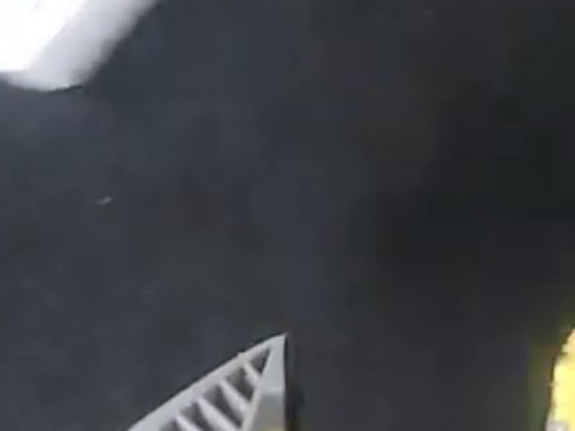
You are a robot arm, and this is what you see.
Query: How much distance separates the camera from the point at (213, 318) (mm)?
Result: 163 mm
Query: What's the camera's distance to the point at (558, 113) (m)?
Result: 0.147 m
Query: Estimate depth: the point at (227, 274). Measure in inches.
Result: 6.4 in
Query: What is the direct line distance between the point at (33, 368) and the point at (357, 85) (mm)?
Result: 82 mm
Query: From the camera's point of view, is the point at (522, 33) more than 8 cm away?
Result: Yes
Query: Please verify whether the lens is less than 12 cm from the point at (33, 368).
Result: No
